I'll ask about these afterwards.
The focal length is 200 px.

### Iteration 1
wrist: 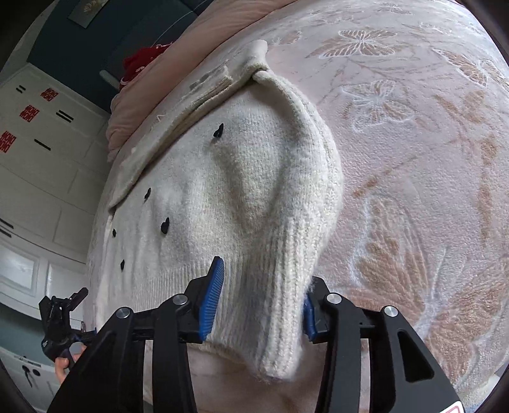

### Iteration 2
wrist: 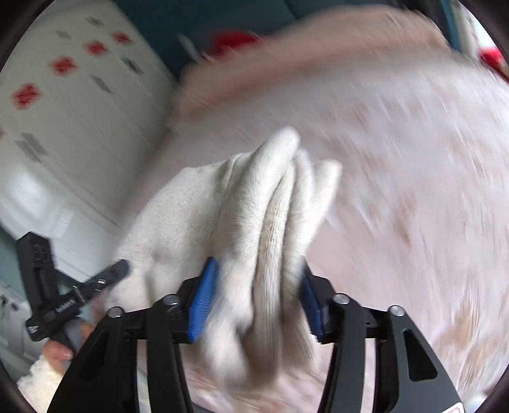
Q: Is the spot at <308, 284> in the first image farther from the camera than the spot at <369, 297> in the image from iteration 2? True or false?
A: false
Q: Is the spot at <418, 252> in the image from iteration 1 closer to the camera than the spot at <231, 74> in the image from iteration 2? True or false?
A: true
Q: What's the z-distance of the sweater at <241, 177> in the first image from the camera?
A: about 16.2 centimetres
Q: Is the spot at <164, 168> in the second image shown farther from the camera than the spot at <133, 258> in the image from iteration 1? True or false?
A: true
